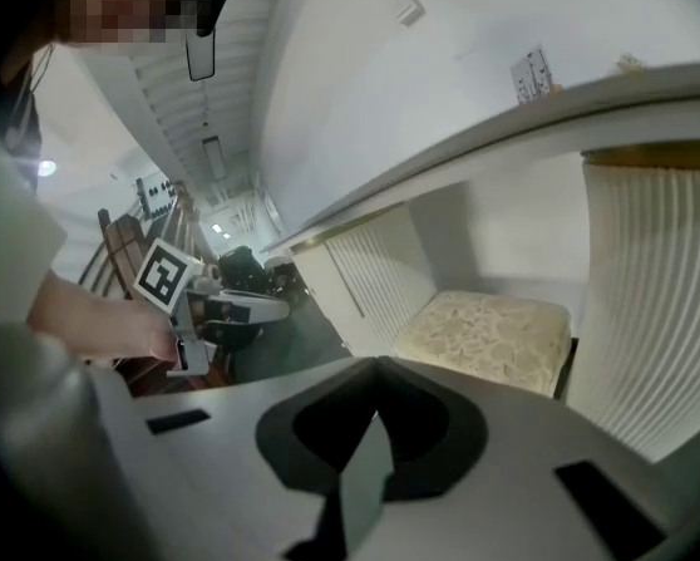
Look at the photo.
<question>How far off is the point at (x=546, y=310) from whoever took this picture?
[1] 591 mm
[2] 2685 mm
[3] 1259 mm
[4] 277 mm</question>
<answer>4</answer>
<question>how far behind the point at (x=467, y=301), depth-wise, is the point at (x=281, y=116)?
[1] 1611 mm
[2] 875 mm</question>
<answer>2</answer>
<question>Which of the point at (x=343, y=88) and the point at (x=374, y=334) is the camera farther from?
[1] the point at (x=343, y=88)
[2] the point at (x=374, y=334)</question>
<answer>1</answer>
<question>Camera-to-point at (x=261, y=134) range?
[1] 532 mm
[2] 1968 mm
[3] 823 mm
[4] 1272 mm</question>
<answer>2</answer>
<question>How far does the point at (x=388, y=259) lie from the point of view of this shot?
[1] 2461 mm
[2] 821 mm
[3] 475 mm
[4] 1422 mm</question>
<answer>3</answer>
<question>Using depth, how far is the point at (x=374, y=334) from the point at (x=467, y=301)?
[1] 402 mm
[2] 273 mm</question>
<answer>2</answer>
